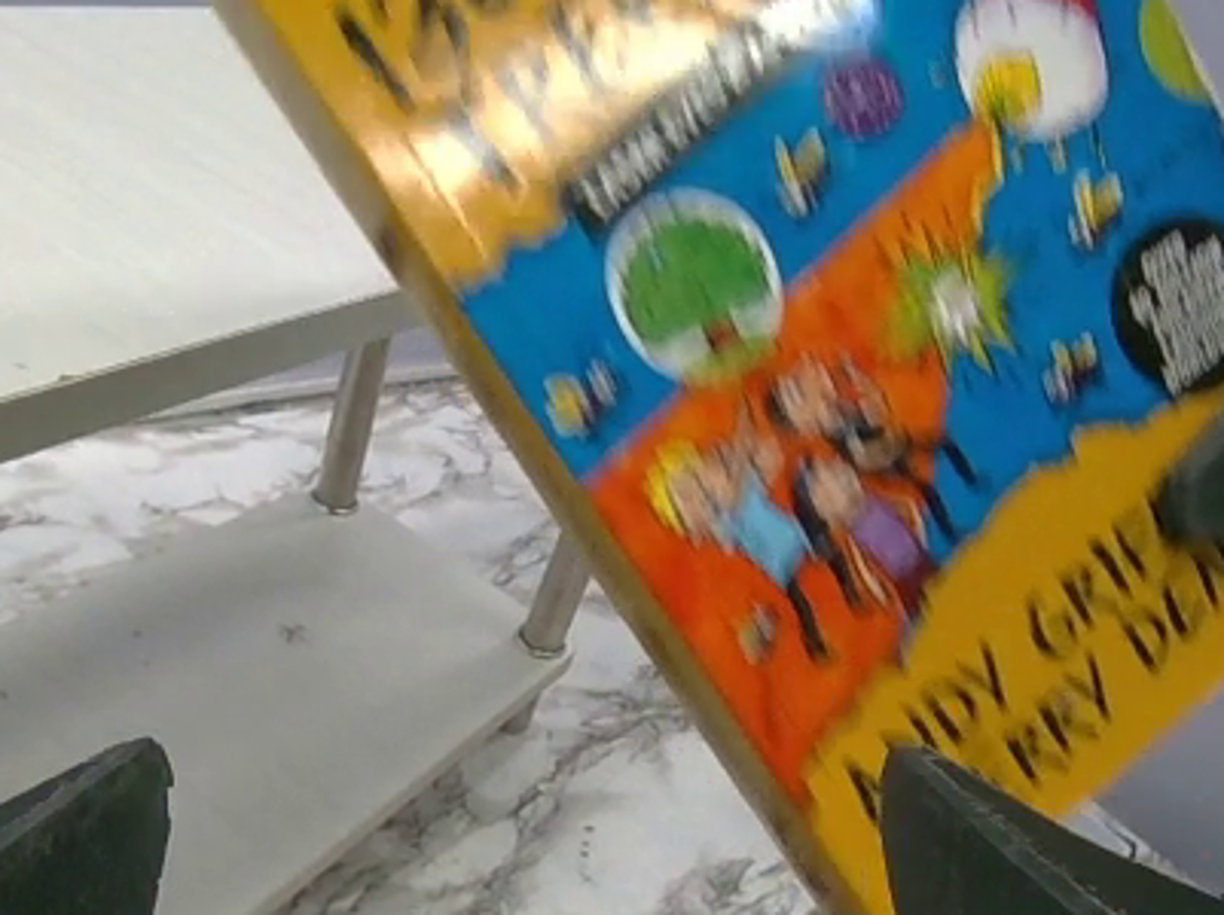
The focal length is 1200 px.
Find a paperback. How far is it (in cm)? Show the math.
Position in the image: (828, 218)
Edges: (510, 440), (1167, 1)
Apparent size = √((1167 - 510)² + (440 - 1)²) = 790 px
Physical size ≈ 13.4 cm
Distance from the camera = focal length × physical size / apparent size = 1200 × 13.4 / 790 = 20.4 cm
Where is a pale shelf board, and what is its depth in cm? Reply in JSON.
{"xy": [312, 660], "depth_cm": 62.2}
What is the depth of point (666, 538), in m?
0.19
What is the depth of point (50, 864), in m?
0.12
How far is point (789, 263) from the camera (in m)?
0.19
